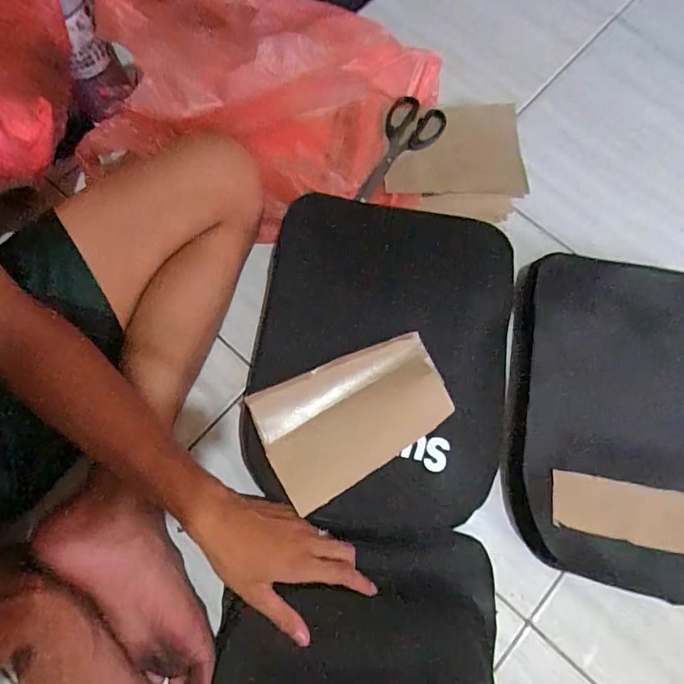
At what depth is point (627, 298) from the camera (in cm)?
53.3

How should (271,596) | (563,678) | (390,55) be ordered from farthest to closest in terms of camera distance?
(390,55) > (563,678) > (271,596)

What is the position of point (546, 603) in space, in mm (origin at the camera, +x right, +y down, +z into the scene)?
(214, 275, 498)

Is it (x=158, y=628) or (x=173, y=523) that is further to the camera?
(x=173, y=523)

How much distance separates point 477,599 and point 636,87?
667 mm

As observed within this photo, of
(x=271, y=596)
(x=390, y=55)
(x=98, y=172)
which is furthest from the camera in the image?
(x=390, y=55)

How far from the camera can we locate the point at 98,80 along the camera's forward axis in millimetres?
573

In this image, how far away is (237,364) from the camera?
565mm

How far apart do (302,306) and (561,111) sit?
444mm

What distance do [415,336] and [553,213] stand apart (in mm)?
325

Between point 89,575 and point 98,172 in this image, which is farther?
point 98,172

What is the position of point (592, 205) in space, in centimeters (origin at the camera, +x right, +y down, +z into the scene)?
(35.0, -19.2, 68.0)

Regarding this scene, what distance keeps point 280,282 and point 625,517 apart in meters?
0.45

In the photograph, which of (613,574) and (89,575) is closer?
(89,575)

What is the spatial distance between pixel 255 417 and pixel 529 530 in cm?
30.7

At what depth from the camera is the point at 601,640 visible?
1.606ft

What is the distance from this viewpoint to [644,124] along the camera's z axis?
647 millimetres

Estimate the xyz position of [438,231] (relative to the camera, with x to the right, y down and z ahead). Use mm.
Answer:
(110, -126, 551)

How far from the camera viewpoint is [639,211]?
0.67 metres

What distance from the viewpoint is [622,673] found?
482 mm

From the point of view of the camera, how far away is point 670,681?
0.48 m

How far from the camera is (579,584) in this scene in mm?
501

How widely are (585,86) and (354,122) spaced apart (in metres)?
0.31
